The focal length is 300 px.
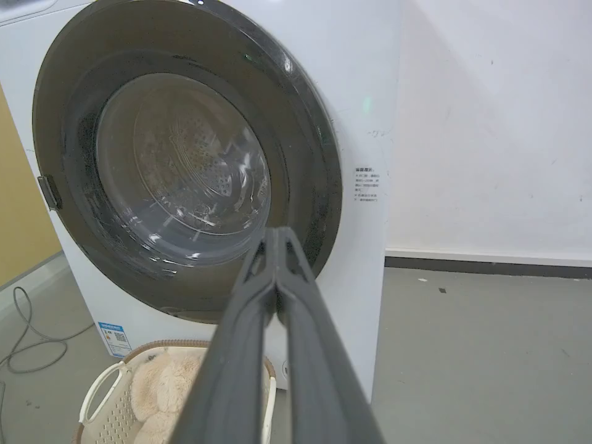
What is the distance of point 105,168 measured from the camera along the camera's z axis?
0.48 m

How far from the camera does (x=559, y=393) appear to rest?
627 mm

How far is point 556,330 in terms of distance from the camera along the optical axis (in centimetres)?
77.2

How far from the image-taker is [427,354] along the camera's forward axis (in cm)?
73.2

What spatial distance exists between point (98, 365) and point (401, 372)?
736mm

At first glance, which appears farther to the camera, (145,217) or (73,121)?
(145,217)

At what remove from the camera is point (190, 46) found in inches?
13.48

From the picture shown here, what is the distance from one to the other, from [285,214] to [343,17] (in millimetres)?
238

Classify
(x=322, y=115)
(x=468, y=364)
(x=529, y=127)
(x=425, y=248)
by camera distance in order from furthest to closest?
(x=425, y=248) → (x=529, y=127) → (x=468, y=364) → (x=322, y=115)

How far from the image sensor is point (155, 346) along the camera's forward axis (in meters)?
0.58

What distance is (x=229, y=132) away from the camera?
0.44 m

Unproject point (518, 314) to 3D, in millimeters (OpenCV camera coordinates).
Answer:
(587, 243, 832)

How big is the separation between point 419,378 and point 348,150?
0.56 m

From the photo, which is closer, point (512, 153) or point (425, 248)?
point (512, 153)

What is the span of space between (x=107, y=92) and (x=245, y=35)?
0.23m

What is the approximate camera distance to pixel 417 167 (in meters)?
0.89

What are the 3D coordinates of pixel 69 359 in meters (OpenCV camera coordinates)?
(-0.593, 0.364, 0.735)

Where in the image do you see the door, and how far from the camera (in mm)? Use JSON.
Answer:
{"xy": [309, 142], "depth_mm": 357}
